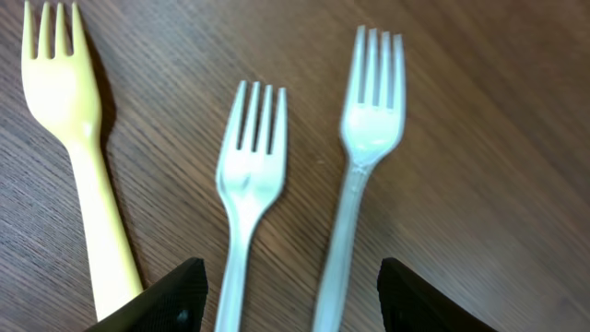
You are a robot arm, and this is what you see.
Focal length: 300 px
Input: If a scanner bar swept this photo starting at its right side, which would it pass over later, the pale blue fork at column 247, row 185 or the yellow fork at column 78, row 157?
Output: the yellow fork
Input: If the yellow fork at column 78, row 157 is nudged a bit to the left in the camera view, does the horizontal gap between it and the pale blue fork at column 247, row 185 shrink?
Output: no
